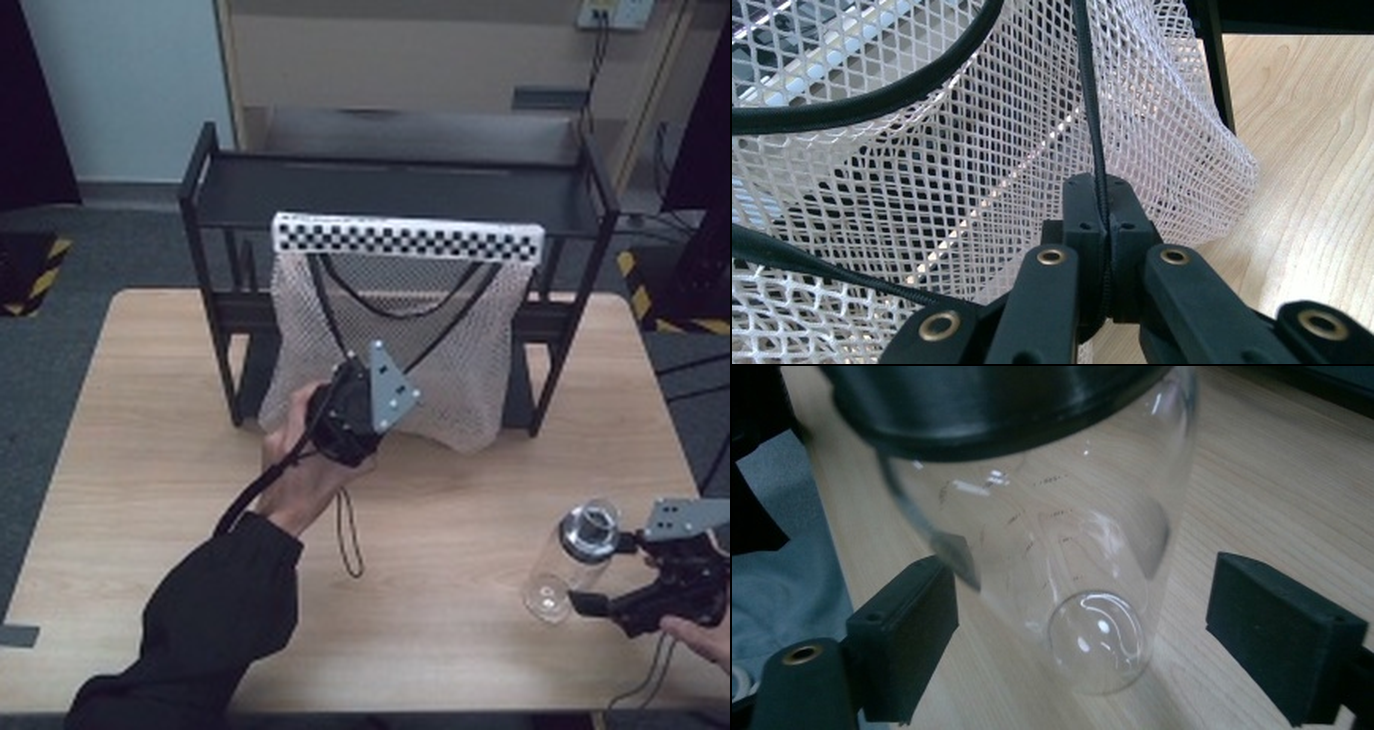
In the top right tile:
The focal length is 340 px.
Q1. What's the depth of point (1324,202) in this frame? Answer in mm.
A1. 269 mm

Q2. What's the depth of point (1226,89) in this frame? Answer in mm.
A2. 284 mm

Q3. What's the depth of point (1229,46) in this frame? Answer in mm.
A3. 435 mm

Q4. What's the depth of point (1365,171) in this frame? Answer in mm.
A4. 269 mm

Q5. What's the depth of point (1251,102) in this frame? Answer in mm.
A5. 364 mm

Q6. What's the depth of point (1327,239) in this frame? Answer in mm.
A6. 251 mm

